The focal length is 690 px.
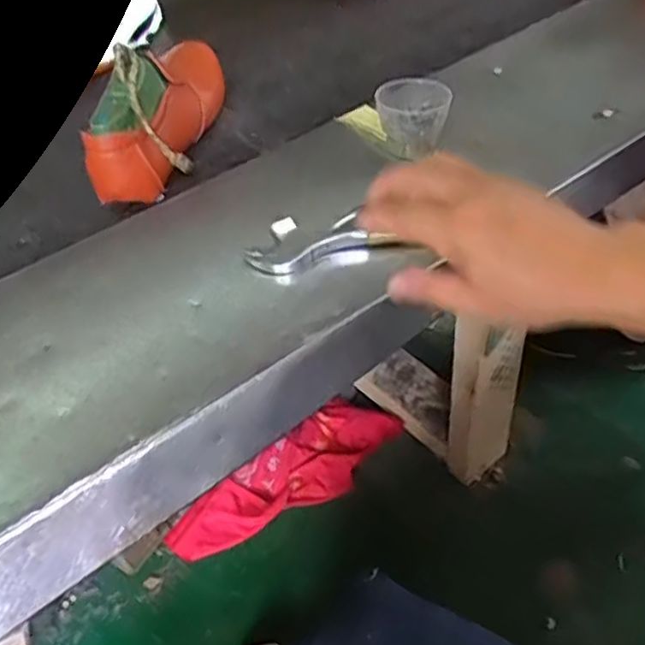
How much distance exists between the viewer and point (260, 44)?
0.878 meters

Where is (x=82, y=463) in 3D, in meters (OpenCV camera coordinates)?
(-0.142, 0.083, 0.405)

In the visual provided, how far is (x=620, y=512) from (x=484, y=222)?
91.4 centimetres

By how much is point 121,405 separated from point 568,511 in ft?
2.928

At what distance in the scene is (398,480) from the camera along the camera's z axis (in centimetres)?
114.3

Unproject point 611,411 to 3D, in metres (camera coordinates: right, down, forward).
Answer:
(0.499, 0.153, 1.189)

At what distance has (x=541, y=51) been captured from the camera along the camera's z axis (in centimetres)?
84.3

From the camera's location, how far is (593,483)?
1.136 meters

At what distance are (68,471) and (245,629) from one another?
28.97 inches

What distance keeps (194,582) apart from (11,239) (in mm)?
654

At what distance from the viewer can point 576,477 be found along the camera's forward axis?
1.144 metres

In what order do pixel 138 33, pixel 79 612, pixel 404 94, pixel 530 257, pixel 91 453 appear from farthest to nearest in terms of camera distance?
pixel 79 612
pixel 138 33
pixel 404 94
pixel 91 453
pixel 530 257

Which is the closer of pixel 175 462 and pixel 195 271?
pixel 175 462

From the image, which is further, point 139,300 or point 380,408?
point 380,408

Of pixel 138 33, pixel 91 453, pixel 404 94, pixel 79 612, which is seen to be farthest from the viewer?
pixel 79 612

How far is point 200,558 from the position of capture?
3.597 feet

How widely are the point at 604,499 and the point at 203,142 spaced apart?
2.792 feet

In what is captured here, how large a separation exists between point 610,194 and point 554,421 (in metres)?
0.492

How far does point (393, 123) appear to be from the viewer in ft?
1.898

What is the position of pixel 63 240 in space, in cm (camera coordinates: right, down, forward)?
(-24.2, -7.6, 63.7)

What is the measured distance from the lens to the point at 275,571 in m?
1.085

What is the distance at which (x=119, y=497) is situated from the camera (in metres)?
0.399
